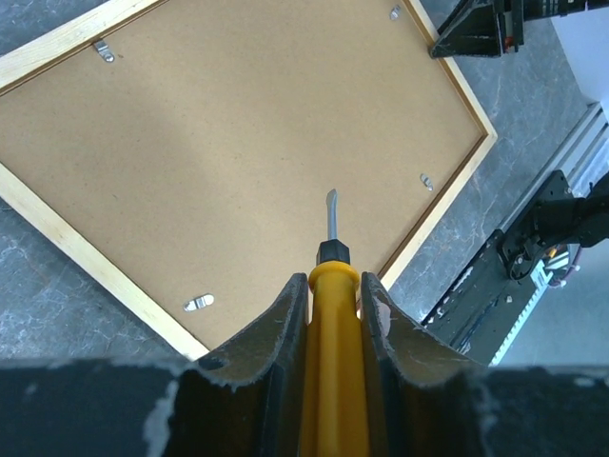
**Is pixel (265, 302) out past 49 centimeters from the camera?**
no

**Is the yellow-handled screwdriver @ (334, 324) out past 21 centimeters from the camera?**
no

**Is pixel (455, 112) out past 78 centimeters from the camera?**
no

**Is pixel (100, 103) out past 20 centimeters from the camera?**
yes

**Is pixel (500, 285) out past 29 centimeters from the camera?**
yes

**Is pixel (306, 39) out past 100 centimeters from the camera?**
no

